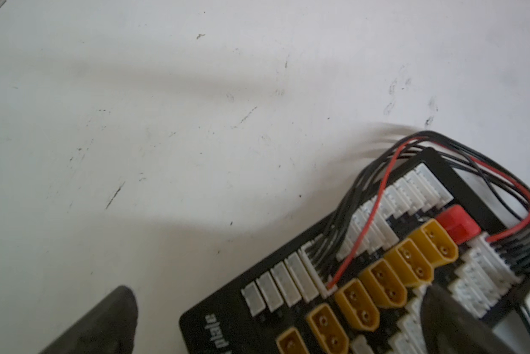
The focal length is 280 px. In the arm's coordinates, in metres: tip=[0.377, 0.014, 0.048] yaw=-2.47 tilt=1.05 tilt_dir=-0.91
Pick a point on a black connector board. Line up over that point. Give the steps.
Black connector board: pixel (367, 283)
Spot straight below the gripper: (276, 310)
Error right in the image ≈ 0.037 m
Error up in the image ≈ 0.009 m
Image right, in the arm's axes = (cos(yaw), sin(yaw)) = (cos(-2.47), sin(-2.47)) = (-0.783, -0.622)
Image up, in the arm's axes = (-sin(yaw), cos(yaw)) = (0.622, -0.783)
Move = error right * image right + error up * image up = 0.037 * (-0.783, -0.622) + 0.009 * (0.622, -0.783) = (-0.023, -0.030) m
Target = tip + move = (0.377, 0.014) + (-0.023, -0.030) = (0.354, -0.016) m
Distance to move = sqrt((-0.023)^2 + (-0.030)^2) = 0.038 m
Lined up already (within 0.02 m)? 0.038 >= 0.02, so no
